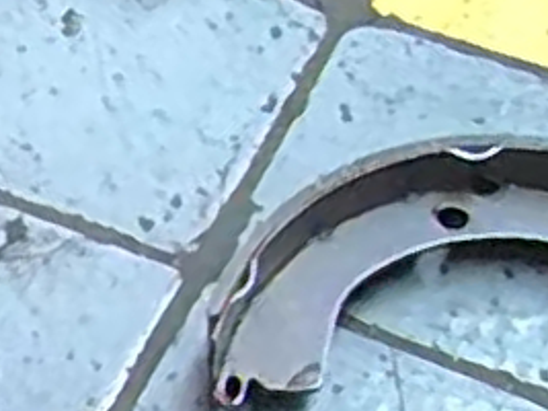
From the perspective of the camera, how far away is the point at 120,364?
1.355ft

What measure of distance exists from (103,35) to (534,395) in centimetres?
22.7

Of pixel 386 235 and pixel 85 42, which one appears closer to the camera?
pixel 386 235

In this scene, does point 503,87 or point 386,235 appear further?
point 503,87

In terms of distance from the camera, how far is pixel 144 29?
1.695 ft

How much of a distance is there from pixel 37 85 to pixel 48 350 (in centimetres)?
12.7

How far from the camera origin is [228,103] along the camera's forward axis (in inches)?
19.53

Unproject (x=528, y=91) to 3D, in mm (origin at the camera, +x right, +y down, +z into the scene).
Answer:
(104, -46, 510)

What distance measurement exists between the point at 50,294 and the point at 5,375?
0.03 m

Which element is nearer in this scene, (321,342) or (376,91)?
(321,342)

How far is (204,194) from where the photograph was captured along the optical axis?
1.518 ft

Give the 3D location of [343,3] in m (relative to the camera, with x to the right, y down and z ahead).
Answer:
(0.030, -0.086, 0.534)

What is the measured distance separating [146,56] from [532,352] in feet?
0.64

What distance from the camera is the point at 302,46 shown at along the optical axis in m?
0.52

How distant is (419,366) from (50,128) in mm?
169

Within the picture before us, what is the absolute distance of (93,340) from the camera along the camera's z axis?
0.42m

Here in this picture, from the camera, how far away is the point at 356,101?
1.644 feet

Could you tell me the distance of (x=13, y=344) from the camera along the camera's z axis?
41.6 cm

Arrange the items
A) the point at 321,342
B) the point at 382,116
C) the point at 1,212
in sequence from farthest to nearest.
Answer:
the point at 382,116, the point at 1,212, the point at 321,342

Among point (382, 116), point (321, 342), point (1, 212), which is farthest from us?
point (382, 116)

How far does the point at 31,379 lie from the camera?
1.335ft

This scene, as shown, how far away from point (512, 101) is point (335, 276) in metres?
0.14

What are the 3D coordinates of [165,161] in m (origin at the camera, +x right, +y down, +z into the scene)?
(-0.041, -0.016, 0.472)
